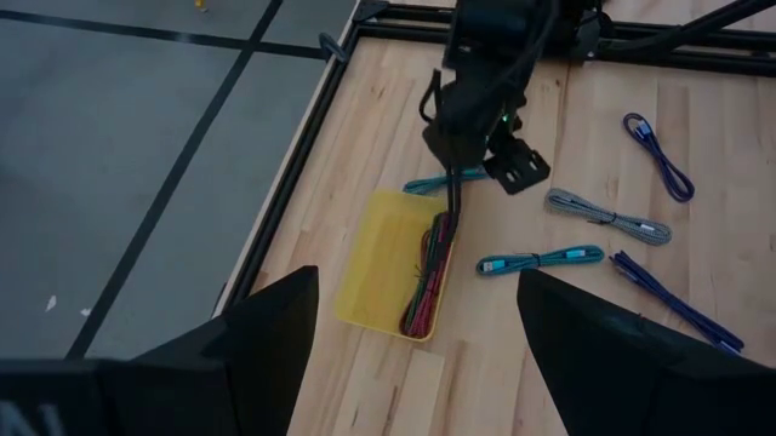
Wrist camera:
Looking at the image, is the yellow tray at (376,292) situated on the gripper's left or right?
left
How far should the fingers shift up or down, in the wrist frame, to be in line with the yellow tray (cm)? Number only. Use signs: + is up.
-22.5
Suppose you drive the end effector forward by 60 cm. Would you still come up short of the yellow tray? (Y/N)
N
